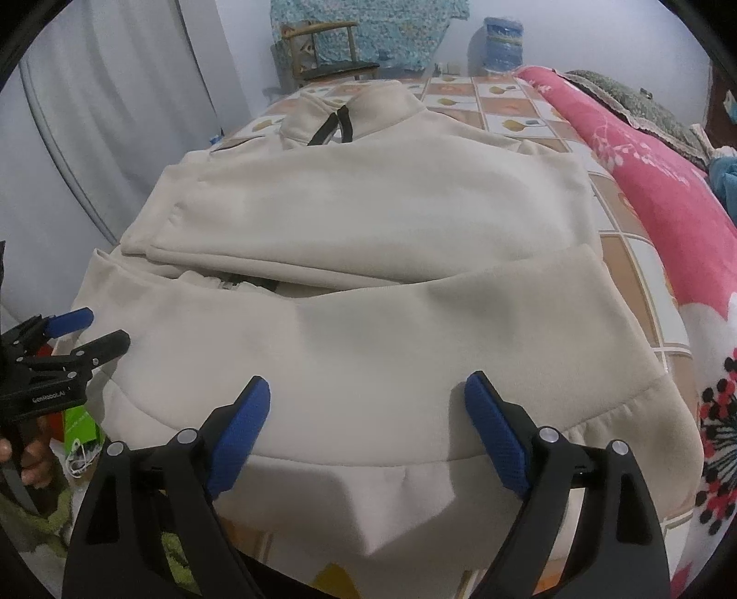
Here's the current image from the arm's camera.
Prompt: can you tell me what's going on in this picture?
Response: a gripper with blue pads is in front of a cream garment laid out on a checked, tile-patterned cloth, with a pink floral blanket off to the right and a chair and a water jug in the background.

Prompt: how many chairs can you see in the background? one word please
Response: one

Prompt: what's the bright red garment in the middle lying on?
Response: it's cream, not red, and it's on a checked cloth

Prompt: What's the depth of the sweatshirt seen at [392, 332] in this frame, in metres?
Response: 0.131

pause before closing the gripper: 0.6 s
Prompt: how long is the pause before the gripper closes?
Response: the pause is 0.6 s.

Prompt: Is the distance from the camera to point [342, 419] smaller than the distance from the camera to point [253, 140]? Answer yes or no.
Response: yes

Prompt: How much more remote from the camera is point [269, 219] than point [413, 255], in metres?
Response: 0.059

